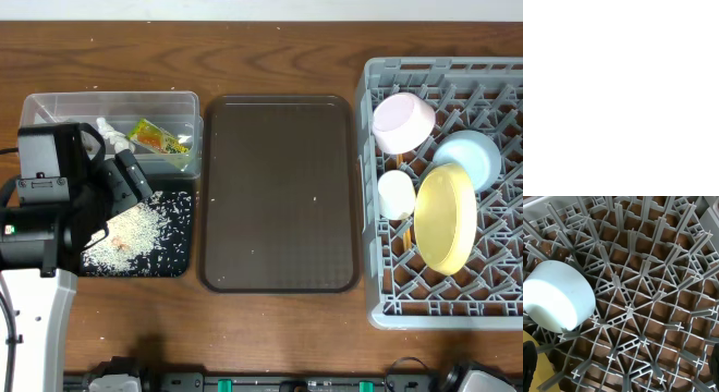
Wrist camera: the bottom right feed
Query: How far does the arm still need to advance before the fingertips are even with the blue bowl @ column 558, row 299, in millimetres? Just the number.
Result: 143
Query: Lateral shift needed to align the end effector with the grey rack @ column 667, row 277, in millimetres? Just the number. Use signs: + is right.
Result: +86
Query: Quick check: fingertips to the grey rack @ column 667, row 277, along the approach axis, how far, in millimetres? Just the number.
Result: 251
